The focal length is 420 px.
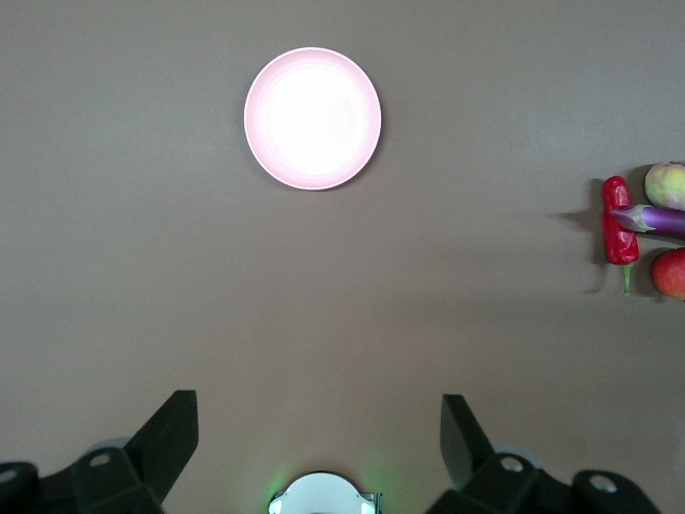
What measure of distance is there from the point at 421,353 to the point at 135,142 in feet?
1.85

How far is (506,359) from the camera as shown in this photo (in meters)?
0.69

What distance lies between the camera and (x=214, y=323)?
68.5 cm

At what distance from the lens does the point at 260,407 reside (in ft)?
2.34

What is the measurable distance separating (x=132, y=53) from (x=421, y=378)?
2.224 feet

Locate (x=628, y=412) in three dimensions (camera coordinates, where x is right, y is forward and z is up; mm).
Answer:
(484, 704, -259)

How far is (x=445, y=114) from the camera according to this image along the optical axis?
0.62m

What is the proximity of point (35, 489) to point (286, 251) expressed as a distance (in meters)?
0.57

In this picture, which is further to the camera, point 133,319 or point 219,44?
point 133,319

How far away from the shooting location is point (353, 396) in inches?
27.79

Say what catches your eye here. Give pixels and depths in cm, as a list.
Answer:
- pink plate (314, 118): 61.3 cm

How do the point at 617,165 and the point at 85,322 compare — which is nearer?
the point at 617,165

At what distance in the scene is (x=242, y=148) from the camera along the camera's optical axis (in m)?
0.63

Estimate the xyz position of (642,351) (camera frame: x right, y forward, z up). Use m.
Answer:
(0.494, 0.684, -0.150)

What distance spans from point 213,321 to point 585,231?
0.61 meters

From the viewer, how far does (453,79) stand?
60.9cm

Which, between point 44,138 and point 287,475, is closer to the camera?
point 44,138

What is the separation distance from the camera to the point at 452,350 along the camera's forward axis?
2.256 feet
